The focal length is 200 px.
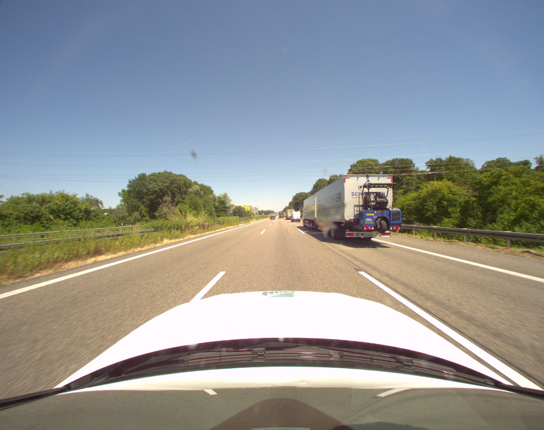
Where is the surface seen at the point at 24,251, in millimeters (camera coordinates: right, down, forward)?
(-7590, 1132, 6150)

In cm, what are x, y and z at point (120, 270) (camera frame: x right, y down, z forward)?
(-453, 163, 594)

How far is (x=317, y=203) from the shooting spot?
58.3ft

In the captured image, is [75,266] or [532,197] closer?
[75,266]

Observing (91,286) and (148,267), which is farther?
(148,267)

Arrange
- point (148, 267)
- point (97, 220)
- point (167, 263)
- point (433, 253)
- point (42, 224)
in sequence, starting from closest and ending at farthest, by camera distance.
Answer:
1. point (148, 267)
2. point (167, 263)
3. point (433, 253)
4. point (42, 224)
5. point (97, 220)

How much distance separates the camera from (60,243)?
23.5 ft

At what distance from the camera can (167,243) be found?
1181 cm

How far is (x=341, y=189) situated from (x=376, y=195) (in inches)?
89.9

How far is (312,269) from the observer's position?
5.73 metres

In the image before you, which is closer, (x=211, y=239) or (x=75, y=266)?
(x=75, y=266)

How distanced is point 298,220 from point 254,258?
134 feet

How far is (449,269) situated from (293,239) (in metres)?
8.65

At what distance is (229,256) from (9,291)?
16.9 feet

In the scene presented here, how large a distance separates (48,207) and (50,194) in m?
2.60

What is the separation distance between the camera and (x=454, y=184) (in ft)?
53.4

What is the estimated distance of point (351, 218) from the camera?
9.47 m

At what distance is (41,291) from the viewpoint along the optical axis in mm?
4304

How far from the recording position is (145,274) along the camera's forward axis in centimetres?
545

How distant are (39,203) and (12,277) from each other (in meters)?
32.3

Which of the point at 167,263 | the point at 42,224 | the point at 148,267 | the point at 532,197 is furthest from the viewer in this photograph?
the point at 42,224

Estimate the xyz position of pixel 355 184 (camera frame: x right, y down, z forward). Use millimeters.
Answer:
(3741, -1338, 9527)

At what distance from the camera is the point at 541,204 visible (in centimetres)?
998
